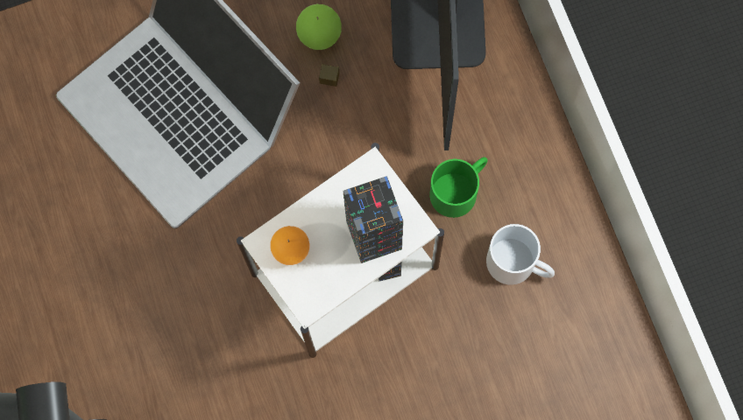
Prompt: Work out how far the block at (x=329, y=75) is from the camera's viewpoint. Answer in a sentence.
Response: Along the camera's viewing axis, the block at (x=329, y=75) is 2.65 metres out.

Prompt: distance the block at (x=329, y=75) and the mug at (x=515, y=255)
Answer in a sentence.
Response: The actual distance between the block at (x=329, y=75) and the mug at (x=515, y=255) is close to 0.47 metres.

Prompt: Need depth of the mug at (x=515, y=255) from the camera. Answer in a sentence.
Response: As far as I can tell, the mug at (x=515, y=255) is 2.59 metres from the camera.

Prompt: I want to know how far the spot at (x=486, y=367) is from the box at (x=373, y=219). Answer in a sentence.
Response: From the spot at (x=486, y=367) to the box at (x=373, y=219) it is 0.52 metres.

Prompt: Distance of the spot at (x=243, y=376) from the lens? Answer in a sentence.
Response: From where the picture was taken, the spot at (x=243, y=376) is about 2.55 metres away.

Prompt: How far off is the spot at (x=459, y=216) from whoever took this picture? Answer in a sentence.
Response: The z-distance from the camera to the spot at (x=459, y=216) is 2.61 metres.

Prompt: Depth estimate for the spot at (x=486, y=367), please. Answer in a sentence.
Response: The estimated depth of the spot at (x=486, y=367) from the camera is 2.55 metres.

